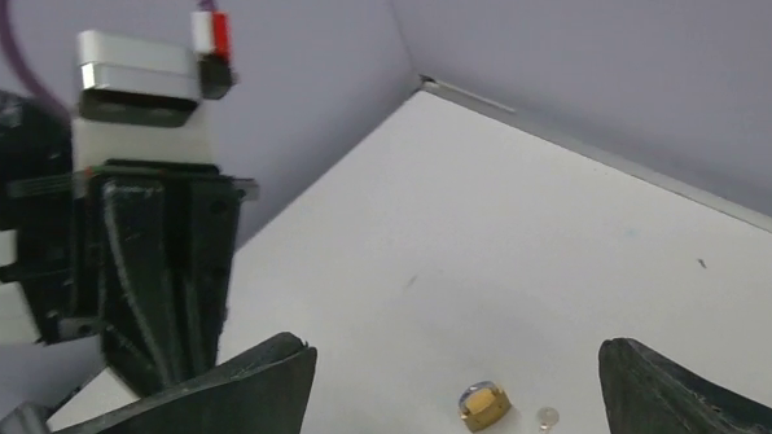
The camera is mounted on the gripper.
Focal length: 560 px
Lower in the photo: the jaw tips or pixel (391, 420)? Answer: Pixel (391, 420).
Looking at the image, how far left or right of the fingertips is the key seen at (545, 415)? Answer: 82 mm right.
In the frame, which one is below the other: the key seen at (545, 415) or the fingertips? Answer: The key seen at (545, 415).
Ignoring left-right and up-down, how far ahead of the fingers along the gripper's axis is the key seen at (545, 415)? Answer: ~161 mm.
